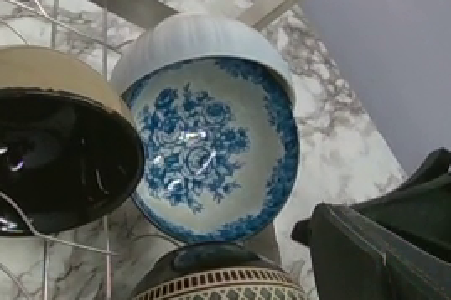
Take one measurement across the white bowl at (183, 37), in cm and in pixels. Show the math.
Actual size: about 9.2 cm
Opposite edges: (124, 51), (283, 60)
Size in the image = sqrt((283 - 124)^2 + (60 - 51)^2) = 159 px
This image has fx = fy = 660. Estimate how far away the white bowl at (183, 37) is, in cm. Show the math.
Distance from the camera = focal length * actual size / size in the image = 660 * 9.2 / 159 = 38.2 cm
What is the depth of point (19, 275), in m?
0.381
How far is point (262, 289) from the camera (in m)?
0.307
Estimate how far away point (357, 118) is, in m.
0.783
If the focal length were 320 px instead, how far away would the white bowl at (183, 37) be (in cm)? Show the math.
Distance from the camera = focal length * actual size / size in the image = 320 * 9.2 / 159 = 18.5 cm
